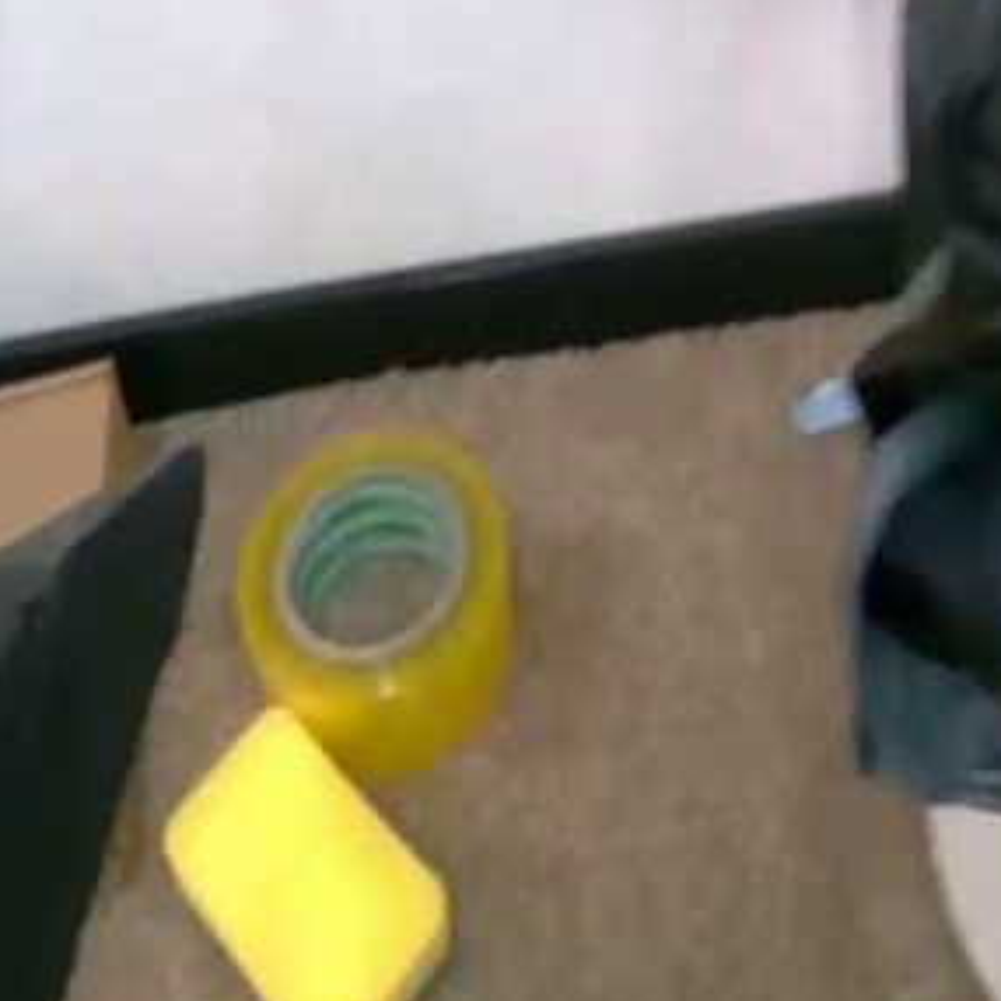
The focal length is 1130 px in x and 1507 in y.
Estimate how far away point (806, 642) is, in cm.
51.7
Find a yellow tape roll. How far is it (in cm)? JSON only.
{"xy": [379, 561], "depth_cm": 54.3}
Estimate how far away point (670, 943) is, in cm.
44.8
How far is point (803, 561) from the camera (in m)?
0.538
